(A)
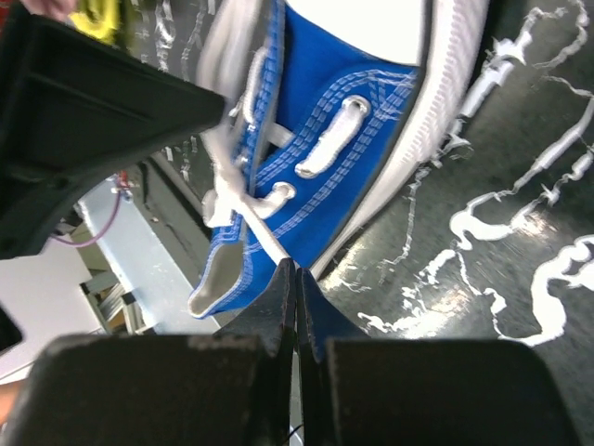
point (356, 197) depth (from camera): 172 millimeters
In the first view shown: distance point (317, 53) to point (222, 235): 109 millimeters
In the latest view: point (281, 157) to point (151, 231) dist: 434 millimeters
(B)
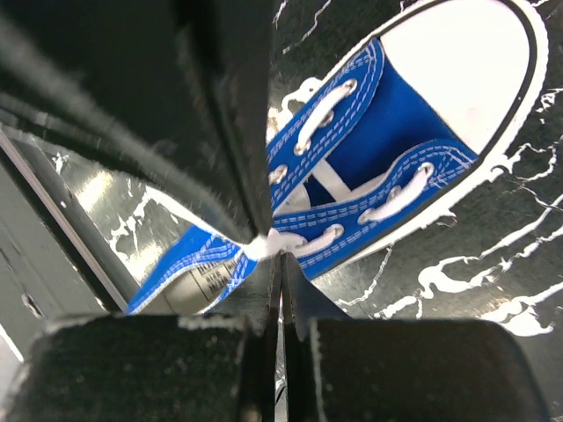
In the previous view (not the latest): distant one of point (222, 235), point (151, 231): Point (151, 231)
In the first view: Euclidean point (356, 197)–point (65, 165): 127 millimeters
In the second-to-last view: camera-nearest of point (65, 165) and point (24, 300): Point (65, 165)
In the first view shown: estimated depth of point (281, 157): 152 millimeters
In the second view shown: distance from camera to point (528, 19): 135 millimeters
